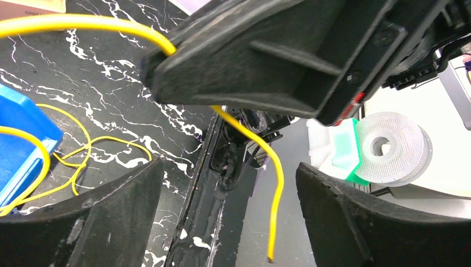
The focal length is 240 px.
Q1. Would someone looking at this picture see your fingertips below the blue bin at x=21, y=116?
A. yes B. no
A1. A

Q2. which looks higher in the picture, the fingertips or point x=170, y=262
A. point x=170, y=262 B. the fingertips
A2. B

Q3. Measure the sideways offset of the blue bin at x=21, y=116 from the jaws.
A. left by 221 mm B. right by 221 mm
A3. A

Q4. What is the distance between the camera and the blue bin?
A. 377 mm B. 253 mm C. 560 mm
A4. B

